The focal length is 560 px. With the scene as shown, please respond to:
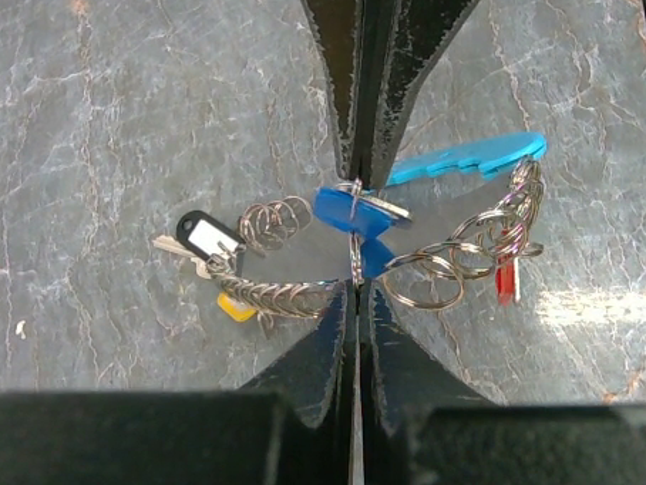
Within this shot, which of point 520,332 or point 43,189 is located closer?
point 520,332

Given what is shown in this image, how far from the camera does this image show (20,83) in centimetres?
39.7

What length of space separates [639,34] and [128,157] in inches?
11.77

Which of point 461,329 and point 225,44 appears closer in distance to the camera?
point 461,329

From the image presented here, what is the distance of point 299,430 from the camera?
0.133ft

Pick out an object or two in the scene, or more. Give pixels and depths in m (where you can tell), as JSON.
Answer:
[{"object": "keyring", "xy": [281, 295]}, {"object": "small blue-headed key", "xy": [337, 206]}, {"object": "grey marbled tabletop", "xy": [76, 96], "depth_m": 0.377}]

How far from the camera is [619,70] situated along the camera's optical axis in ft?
0.90

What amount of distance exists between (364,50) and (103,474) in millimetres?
82

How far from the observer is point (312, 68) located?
1.082ft

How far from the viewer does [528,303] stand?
25.3 centimetres

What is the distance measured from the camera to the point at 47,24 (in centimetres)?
40.9

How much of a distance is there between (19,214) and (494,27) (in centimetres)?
30.7

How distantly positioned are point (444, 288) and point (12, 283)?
0.25 metres

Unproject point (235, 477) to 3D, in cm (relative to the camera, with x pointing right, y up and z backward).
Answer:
(-0.5, -1.3, -3.2)

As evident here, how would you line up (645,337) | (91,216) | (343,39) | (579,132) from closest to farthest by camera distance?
(343,39)
(645,337)
(579,132)
(91,216)

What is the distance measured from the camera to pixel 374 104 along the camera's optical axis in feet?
0.36

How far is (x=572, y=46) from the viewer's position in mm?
286

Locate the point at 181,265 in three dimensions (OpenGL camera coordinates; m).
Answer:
(-0.077, -0.012, -0.314)
